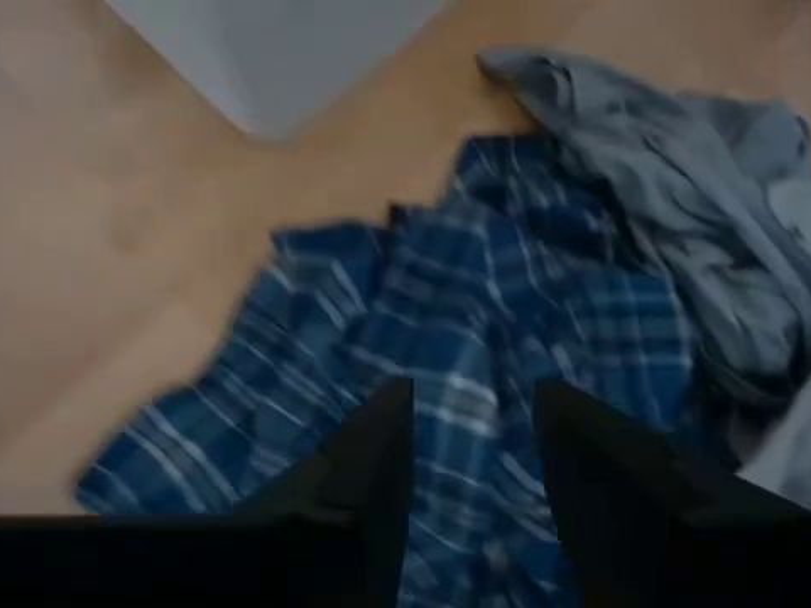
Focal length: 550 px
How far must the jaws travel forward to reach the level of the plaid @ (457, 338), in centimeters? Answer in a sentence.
The gripper's remaining advance to be level with the plaid @ (457, 338) is 16.4 cm.
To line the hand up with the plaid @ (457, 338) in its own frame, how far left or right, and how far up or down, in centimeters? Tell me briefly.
Move 0.5 cm right and 5.5 cm down.
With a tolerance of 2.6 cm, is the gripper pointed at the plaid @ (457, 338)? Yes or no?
no
